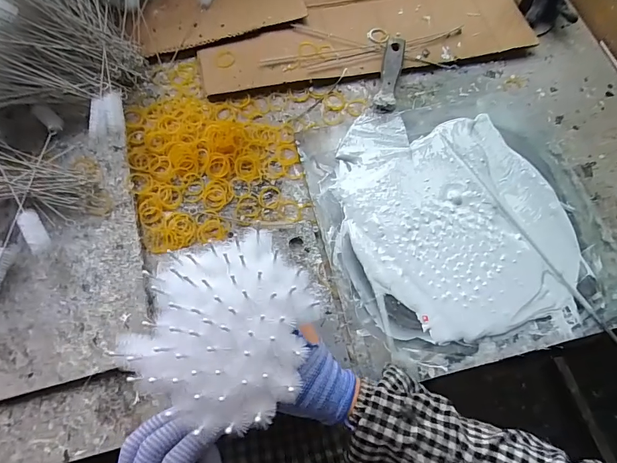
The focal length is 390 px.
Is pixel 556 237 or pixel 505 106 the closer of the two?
pixel 556 237

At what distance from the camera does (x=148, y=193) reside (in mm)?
493

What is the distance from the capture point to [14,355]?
41.6 centimetres

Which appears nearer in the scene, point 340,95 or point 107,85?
point 107,85

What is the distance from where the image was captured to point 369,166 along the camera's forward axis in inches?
19.94

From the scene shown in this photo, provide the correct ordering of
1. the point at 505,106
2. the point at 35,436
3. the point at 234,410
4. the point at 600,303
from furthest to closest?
the point at 505,106, the point at 600,303, the point at 35,436, the point at 234,410

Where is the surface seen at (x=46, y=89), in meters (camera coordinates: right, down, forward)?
(-0.315, -0.170, 0.475)

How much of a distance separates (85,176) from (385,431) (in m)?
0.437

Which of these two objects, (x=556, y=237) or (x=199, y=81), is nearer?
(x=556, y=237)

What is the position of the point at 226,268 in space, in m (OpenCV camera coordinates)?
(-0.055, 0.025, 0.265)

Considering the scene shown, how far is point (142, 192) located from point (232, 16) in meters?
0.298

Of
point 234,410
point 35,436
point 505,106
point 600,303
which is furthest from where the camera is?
point 505,106

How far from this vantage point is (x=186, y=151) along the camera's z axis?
0.513 meters

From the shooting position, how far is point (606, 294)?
17.94 inches

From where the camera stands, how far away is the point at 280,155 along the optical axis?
0.519m

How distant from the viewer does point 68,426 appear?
0.405 m

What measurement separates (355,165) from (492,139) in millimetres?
189

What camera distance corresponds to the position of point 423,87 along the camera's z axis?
56.2 centimetres

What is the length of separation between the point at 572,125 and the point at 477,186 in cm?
18.1

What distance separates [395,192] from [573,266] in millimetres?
227

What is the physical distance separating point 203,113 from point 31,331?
12.92 inches

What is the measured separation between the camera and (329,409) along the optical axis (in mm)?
330

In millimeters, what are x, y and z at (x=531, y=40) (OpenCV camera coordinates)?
(320, -273, 559)
